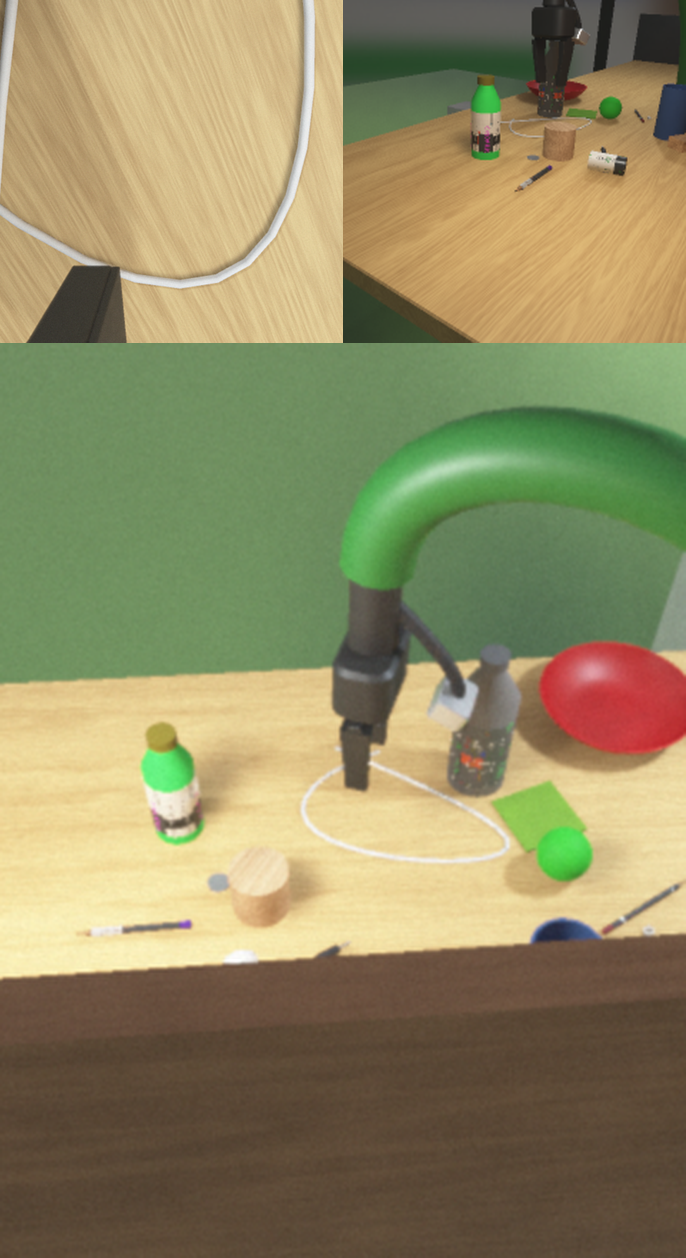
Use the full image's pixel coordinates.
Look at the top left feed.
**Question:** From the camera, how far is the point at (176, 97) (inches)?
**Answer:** 7.7 in

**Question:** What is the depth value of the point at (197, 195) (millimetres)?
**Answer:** 212 mm

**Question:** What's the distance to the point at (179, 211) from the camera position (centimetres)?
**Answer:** 21.6 cm

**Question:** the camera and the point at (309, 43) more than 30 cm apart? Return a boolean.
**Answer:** false

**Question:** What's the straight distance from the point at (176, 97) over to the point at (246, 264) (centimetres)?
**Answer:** 8.1 cm

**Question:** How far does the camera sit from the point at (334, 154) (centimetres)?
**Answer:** 20.3 cm

